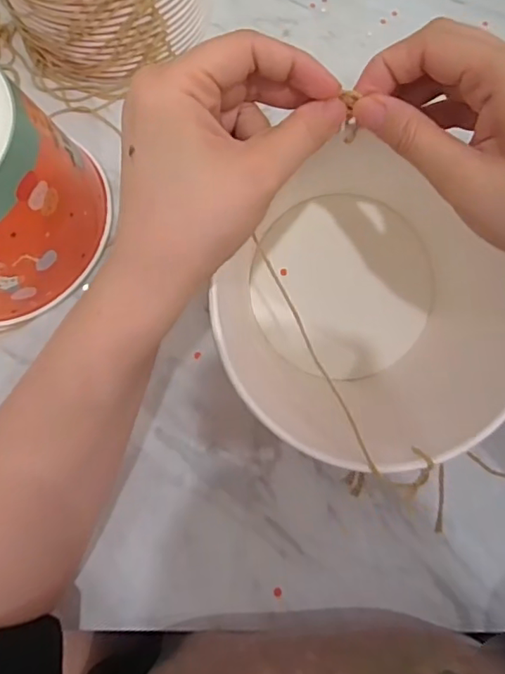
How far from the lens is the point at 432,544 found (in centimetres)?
38.9

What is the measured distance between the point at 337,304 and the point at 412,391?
77 millimetres

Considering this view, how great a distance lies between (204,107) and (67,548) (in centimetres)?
22.3

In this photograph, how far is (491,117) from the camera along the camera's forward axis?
0.197 metres

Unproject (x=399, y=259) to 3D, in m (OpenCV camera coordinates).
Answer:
(0.106, -0.059, 0.383)

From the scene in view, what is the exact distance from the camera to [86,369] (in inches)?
9.37

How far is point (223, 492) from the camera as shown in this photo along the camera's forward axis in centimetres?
39.7

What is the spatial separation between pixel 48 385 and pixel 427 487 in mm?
262

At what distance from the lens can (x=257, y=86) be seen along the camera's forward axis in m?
0.230

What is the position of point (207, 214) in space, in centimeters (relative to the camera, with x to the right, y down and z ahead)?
(-1.7, -4.9, 20.7)

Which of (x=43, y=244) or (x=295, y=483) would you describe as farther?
(x=295, y=483)

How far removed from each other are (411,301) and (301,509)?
0.156 m

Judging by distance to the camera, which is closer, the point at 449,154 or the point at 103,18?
the point at 449,154

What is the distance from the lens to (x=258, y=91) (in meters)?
0.231

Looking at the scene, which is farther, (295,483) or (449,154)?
(295,483)

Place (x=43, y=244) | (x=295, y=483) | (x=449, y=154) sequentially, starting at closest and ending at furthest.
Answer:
1. (x=449, y=154)
2. (x=43, y=244)
3. (x=295, y=483)

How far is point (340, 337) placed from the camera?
391mm

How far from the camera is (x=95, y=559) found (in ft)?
1.289

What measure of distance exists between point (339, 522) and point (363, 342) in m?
0.116

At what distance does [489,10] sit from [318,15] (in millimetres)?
164

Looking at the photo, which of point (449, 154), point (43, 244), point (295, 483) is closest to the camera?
point (449, 154)

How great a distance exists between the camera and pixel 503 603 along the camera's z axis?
383mm

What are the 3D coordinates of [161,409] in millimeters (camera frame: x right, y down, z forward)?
(-62, 43, 406)
